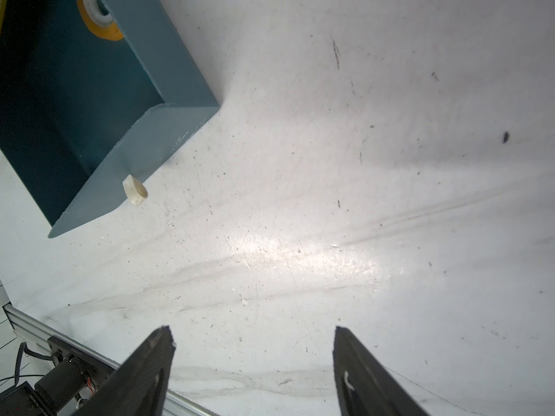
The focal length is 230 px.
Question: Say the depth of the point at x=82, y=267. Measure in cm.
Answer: 31.2 centimetres.

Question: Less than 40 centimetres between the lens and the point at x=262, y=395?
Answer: Yes.

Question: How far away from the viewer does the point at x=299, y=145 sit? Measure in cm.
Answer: 16.4 centimetres.

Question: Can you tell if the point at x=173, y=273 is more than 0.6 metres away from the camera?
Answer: No.

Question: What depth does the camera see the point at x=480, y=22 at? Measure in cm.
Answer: 12.1 centimetres.

